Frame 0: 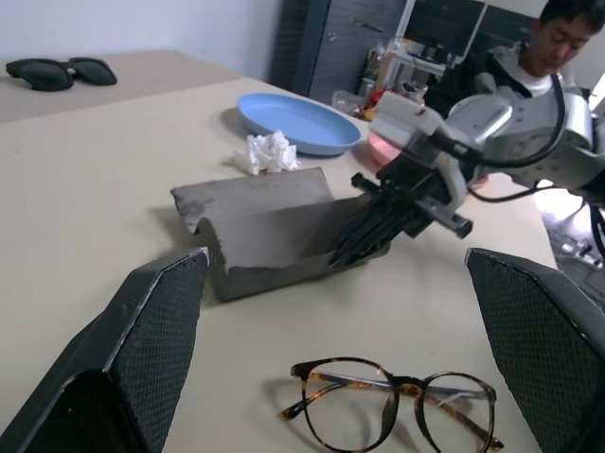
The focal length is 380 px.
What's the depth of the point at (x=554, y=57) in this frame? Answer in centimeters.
108.4 centimetres
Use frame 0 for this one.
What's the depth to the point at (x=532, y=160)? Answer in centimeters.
26.9 centimetres
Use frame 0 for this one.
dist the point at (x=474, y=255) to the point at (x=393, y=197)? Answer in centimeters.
19.2 centimetres
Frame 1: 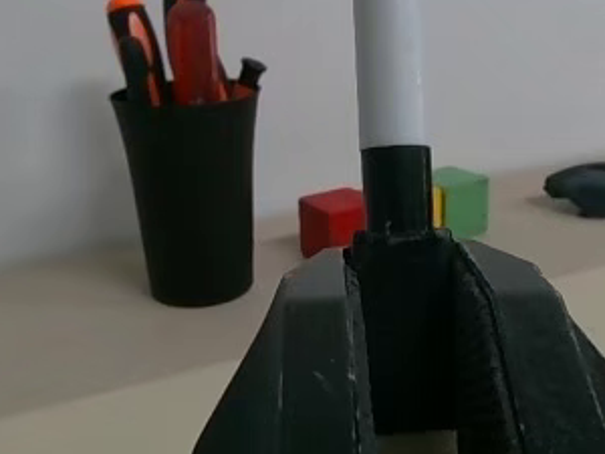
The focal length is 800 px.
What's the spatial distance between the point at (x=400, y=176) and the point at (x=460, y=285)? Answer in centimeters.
1.5 centimetres
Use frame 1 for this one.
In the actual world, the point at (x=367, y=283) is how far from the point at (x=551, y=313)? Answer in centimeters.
2.3 centimetres
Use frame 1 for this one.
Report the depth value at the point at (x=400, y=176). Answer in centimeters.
9.2 centimetres
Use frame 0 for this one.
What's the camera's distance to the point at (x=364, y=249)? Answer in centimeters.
29.9 centimetres
